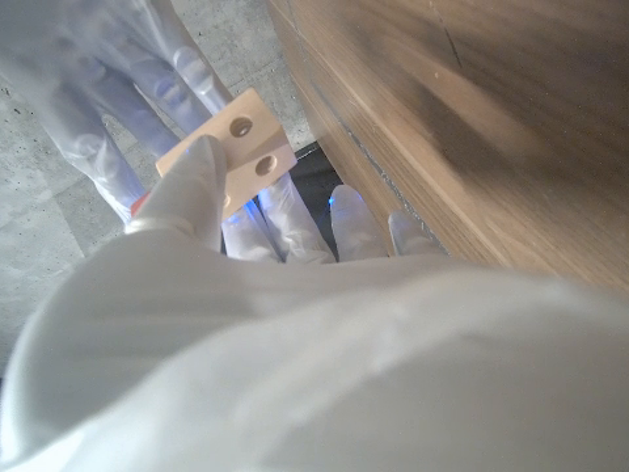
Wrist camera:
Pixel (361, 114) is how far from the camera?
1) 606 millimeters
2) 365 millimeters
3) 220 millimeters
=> 2
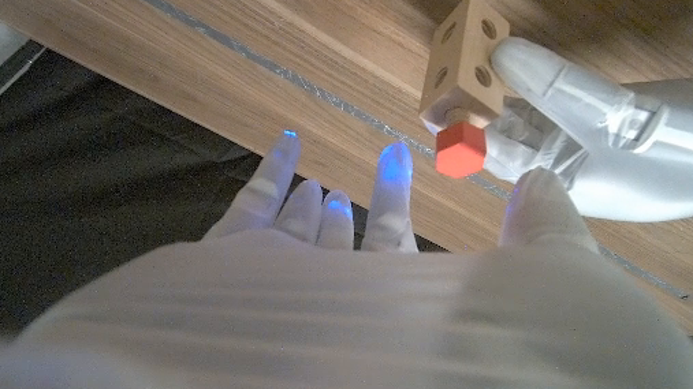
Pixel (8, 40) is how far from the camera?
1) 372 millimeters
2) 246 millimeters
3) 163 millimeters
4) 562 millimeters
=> 4
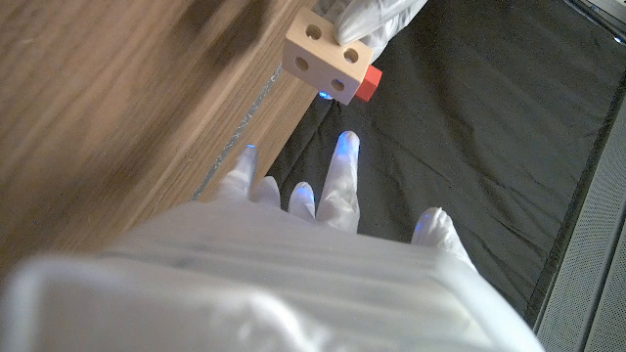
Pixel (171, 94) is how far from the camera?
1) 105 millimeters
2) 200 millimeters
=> 2
